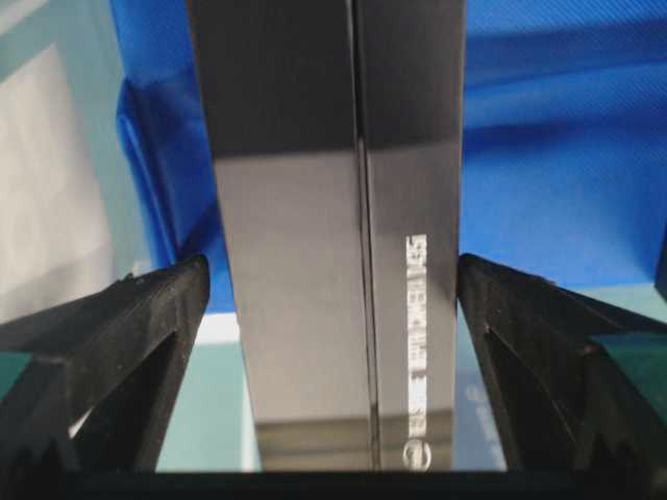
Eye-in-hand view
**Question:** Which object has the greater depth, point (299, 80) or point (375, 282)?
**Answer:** point (375, 282)

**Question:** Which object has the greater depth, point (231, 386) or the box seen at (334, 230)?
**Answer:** point (231, 386)

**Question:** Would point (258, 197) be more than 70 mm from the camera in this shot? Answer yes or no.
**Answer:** yes

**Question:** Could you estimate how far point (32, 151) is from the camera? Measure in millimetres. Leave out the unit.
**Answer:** 143

